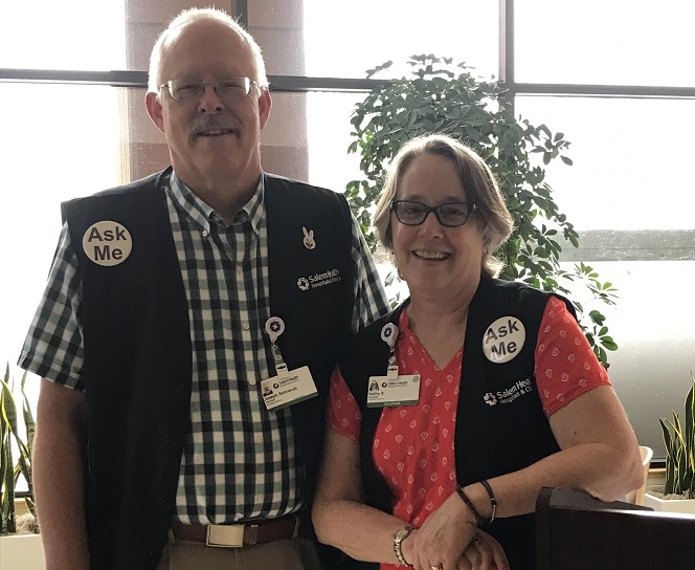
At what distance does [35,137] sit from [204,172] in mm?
3100

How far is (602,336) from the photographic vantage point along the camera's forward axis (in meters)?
3.97

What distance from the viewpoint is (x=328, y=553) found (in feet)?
6.55

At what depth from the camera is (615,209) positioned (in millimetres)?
5277

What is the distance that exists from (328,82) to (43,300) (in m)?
3.24

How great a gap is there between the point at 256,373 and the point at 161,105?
2.36 feet

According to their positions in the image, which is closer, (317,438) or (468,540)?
(468,540)

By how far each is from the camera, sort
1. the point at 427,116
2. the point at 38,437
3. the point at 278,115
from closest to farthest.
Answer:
the point at 38,437 → the point at 427,116 → the point at 278,115

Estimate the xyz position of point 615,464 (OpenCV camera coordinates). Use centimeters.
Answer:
(52, 35, 161)

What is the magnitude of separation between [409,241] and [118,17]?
3.44 meters

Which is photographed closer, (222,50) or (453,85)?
(222,50)

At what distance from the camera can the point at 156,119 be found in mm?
2135

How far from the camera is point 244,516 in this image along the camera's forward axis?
188 centimetres

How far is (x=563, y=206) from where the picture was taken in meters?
5.20

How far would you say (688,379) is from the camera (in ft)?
17.5

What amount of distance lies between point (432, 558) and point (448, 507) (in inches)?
4.0

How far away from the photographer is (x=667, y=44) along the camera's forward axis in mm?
5344

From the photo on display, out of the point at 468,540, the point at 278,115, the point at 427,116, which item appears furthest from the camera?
the point at 278,115

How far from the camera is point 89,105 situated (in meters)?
4.70

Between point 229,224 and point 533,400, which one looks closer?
point 533,400

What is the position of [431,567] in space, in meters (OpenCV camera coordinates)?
(0.16, 0.55, 1.60)

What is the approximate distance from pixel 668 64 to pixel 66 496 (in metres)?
4.78

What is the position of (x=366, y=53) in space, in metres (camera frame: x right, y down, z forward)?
(0.12, -1.40, 4.98)
